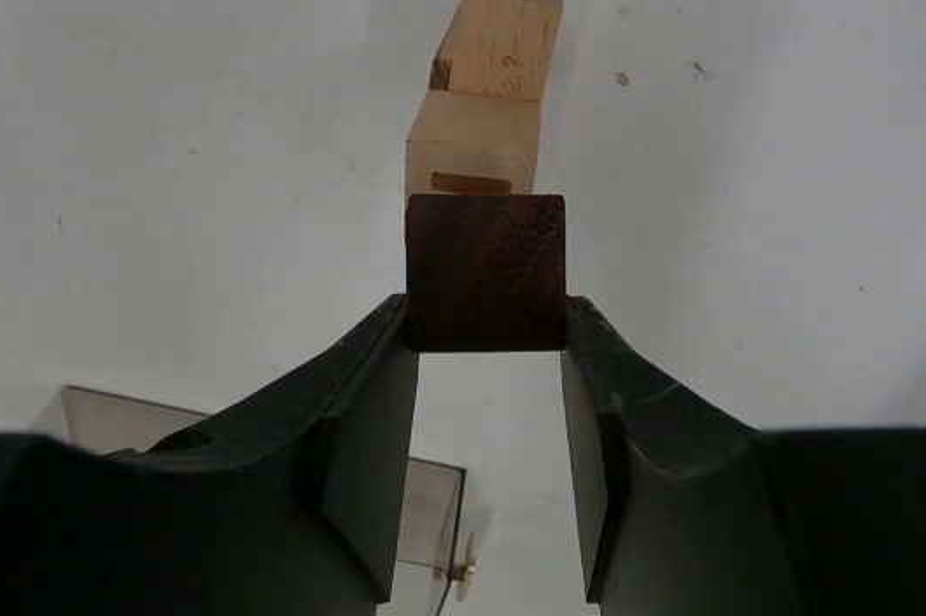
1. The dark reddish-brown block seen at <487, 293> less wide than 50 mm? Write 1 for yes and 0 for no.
1
